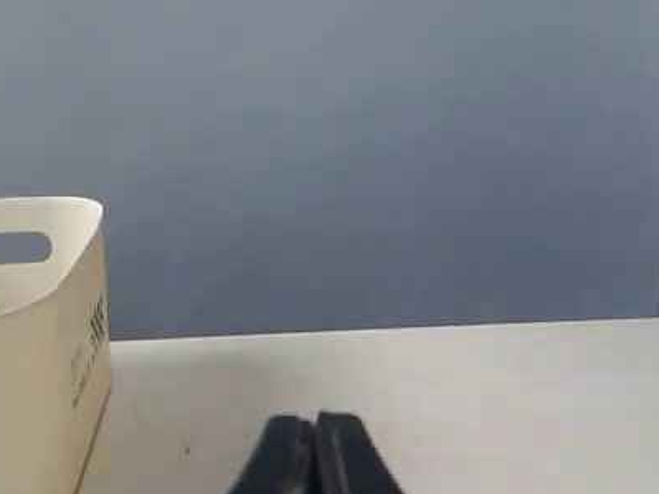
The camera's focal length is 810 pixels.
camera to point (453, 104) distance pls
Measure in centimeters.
About 87.9 cm

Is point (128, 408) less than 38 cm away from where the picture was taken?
Nope

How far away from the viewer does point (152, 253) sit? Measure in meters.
About 0.918 m

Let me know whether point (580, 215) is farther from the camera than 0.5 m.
Yep

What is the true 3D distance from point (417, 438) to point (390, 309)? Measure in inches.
About 16.3 in

